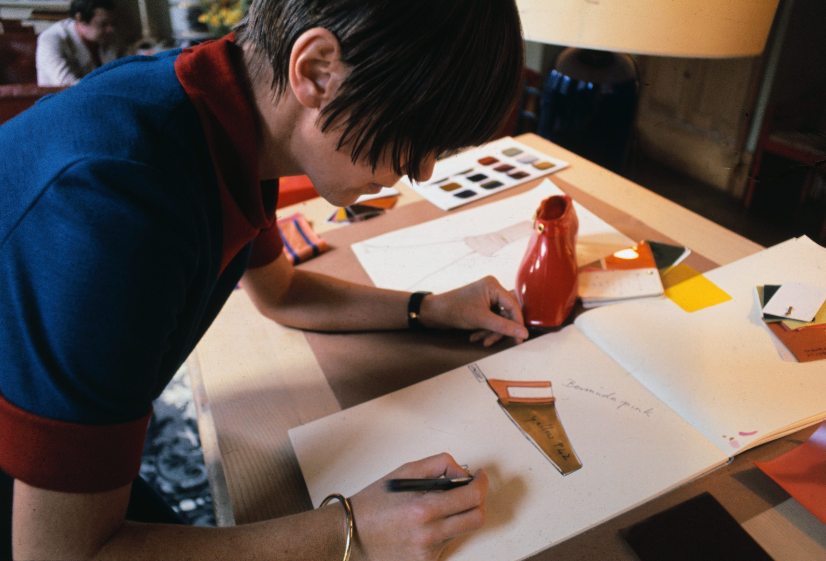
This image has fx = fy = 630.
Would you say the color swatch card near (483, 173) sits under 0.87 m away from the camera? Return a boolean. false
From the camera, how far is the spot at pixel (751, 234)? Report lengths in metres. ~0.923 m
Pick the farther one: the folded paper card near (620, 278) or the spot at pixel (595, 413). the folded paper card near (620, 278)
